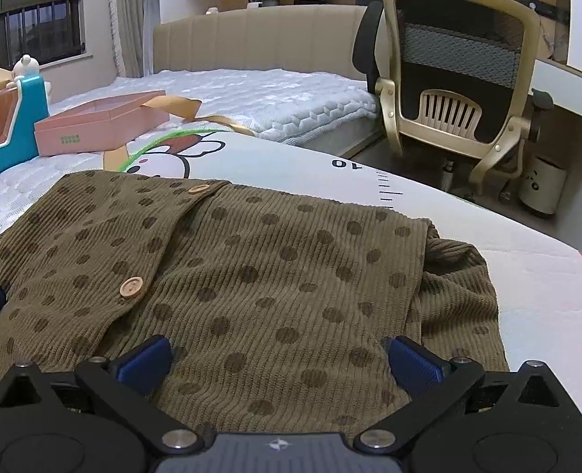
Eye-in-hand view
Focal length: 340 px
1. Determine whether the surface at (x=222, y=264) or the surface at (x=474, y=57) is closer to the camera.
The surface at (x=222, y=264)
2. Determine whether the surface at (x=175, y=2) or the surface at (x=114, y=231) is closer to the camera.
The surface at (x=114, y=231)
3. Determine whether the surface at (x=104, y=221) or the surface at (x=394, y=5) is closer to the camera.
The surface at (x=104, y=221)
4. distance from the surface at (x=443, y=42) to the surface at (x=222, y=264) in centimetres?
Around 97.3 cm
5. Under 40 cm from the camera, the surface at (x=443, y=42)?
No
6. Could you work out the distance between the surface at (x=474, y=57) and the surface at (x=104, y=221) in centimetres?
Around 99.1 cm
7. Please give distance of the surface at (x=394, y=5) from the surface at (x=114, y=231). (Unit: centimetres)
Around 100.2 cm
